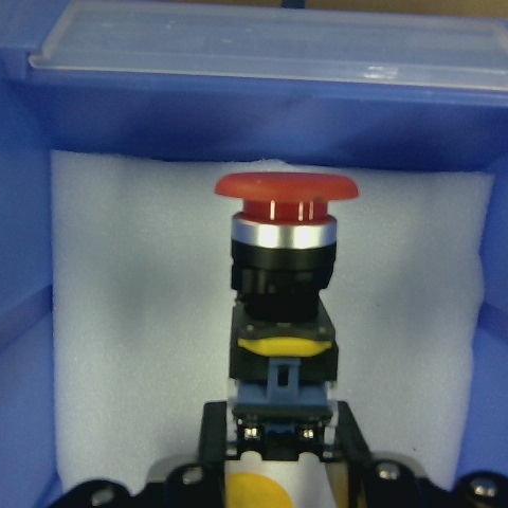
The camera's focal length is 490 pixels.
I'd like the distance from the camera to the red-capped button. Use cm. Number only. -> 12.7
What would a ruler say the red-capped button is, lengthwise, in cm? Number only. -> 3.3
